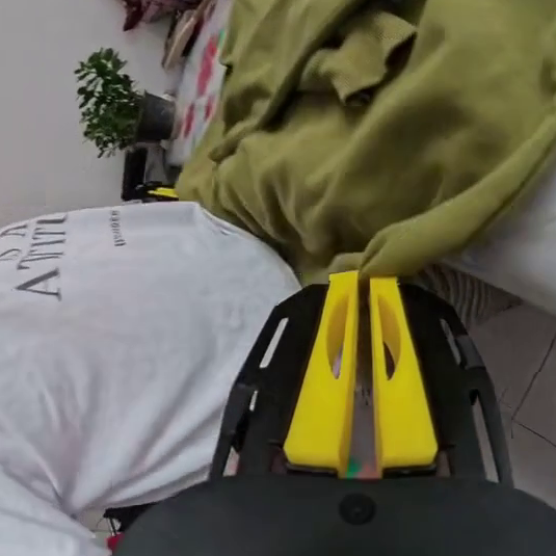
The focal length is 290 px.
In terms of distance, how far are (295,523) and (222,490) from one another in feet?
0.05

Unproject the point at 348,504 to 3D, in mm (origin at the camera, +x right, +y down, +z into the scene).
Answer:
(11, 42, 43)

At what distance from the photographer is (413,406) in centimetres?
6.3

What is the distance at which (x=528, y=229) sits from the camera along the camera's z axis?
0.311 ft

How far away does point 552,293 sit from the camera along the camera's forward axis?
9.1cm

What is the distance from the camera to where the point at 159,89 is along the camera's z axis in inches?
60.85

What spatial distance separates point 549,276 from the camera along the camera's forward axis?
9.0cm

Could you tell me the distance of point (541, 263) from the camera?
0.09 metres

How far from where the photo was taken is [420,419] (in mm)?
60

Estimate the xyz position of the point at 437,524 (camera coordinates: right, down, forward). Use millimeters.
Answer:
(25, 44, 35)

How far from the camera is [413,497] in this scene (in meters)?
0.04

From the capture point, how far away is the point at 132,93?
120.0 centimetres

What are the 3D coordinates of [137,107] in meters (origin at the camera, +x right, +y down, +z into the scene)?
(-0.726, -0.816, 1.236)
